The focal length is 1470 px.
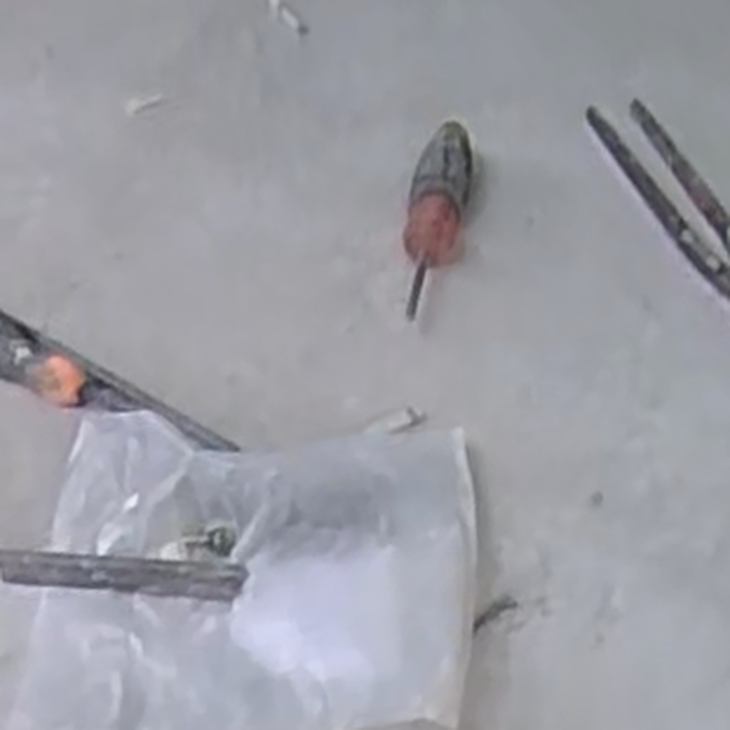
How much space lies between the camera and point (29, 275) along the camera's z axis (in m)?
0.825

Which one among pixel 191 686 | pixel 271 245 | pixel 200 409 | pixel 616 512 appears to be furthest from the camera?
pixel 271 245

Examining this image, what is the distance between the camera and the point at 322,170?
2.963 feet

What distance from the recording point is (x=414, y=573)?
65.4 centimetres

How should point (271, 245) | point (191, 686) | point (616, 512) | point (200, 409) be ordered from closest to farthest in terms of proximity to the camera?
point (191, 686) → point (616, 512) → point (200, 409) → point (271, 245)

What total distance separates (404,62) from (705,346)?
0.985 feet

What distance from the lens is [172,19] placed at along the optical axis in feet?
3.462

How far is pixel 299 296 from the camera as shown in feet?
2.690

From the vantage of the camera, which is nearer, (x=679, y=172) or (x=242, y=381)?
(x=242, y=381)

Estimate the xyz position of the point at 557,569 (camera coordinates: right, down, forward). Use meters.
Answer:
(0.089, 0.095, 0.678)

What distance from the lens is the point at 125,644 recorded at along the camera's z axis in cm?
64.5

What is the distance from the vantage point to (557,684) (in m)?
0.631

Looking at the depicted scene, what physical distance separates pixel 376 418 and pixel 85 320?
17.3 cm

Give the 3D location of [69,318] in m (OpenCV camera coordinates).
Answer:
(-0.160, -0.025, 0.801)

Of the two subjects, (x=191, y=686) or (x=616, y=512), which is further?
(x=616, y=512)

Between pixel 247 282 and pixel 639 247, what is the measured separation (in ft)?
0.723

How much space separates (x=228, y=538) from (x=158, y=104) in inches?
15.11

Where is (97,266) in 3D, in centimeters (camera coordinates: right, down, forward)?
(-15.2, -5.6, 84.0)

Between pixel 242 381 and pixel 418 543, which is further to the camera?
pixel 242 381

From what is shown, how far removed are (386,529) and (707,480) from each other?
0.527 feet

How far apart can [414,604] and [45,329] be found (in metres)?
0.282

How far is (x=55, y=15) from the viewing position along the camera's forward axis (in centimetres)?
107.9

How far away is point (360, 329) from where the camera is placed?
2.611 ft
